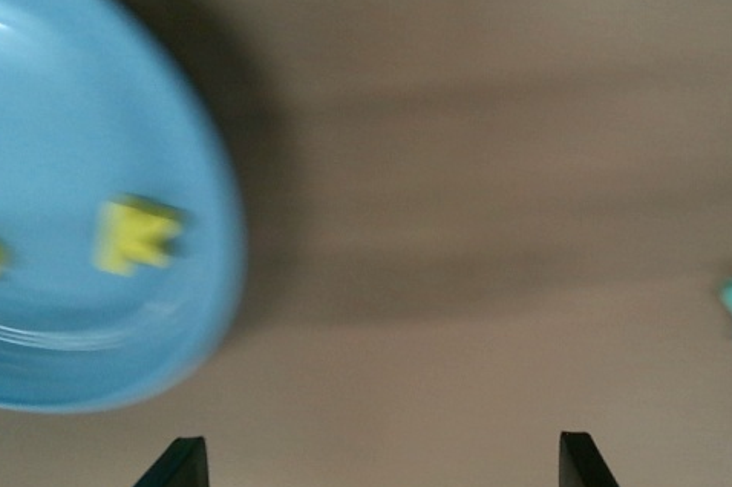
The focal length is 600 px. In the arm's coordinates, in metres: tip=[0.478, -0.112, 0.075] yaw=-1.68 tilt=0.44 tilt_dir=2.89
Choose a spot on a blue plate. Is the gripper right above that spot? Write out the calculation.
Blue plate: pixel (69, 94)
Where the gripper would land: (411, 273)
Offset right in the picture ≈ -0.114 m
Offset up in the picture ≈ 0.075 m
Picture right, in the arm's axes = (cos(yaw), sin(yaw)) = (cos(-1.68), sin(-1.68)) = (-0.109, -0.994)
Picture up, in the arm's axes = (-sin(yaw), cos(yaw)) = (0.994, -0.109)
Move = offset right × picture right + offset up × picture up = -0.114 × (-0.109, -0.994) + 0.075 × (0.994, -0.109) = (0.087, 0.105) m
New position = tip + move = (0.478, -0.112) + (0.087, 0.105) = (0.565, -0.007) m
Length of the move = √(0.087² + 0.105²) = 0.136 m
Lined up (within 0.02 m)? 0.136 ≥ 0.02, so no
